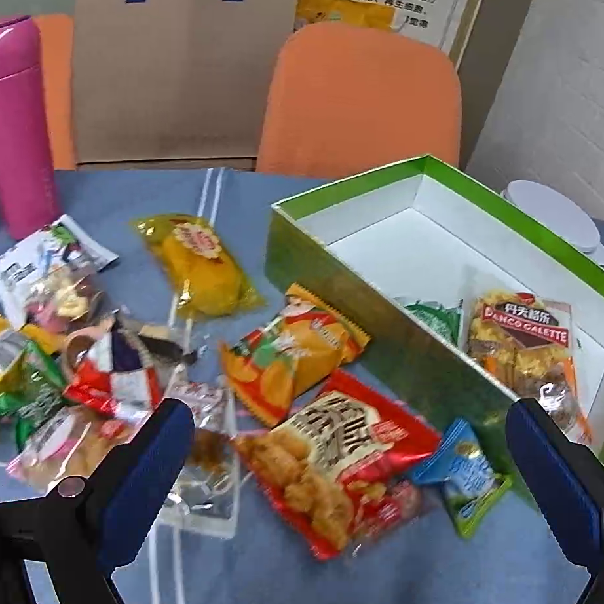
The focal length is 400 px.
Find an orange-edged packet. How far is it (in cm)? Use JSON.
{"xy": [309, 339], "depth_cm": 24.5}
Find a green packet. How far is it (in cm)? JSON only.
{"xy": [470, 484], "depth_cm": 19.4}
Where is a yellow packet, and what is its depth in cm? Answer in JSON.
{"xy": [207, 280], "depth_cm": 25.5}
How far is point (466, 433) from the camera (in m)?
0.22
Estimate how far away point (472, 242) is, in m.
0.40
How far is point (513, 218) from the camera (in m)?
0.35
